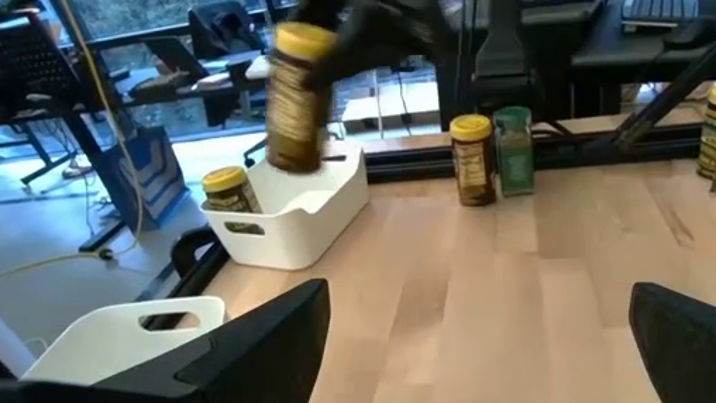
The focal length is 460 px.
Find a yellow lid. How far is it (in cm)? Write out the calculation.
Position in the image: (471, 126)
Opposite edges: (450, 128), (491, 128)
Apparent size = 491 − 450 = 41 px
Actual size ≈ 4.8 cm
Depth = focal length × actual size ÷ apparent size = 460 × 4.8 ÷ 41 = 53.9 cm
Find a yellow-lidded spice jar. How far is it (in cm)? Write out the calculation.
Position in the image: (299, 106)
Opposite edges: (293, 172), (304, 25)
Apparent size = √((304 − 293)² + (172 − 25)²) = 147 px
Actual size ≈ 11.2 cm
Depth = focal length × actual size ÷ apparent size = 460 × 11.2 ÷ 147 = 35.0 cm
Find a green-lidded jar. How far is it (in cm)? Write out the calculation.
Position in the image: (512, 119)
Opposite edges: (511, 107), (516, 194)
Apparent size = √((516 − 511)² + (194 − 107)²) = 87 px
Actual size ≈ 10.9 cm
Depth = focal length × actual size ÷ apparent size = 460 × 10.9 ÷ 87 = 57.6 cm
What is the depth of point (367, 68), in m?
0.339
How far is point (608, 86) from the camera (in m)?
0.877
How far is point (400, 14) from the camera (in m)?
0.302
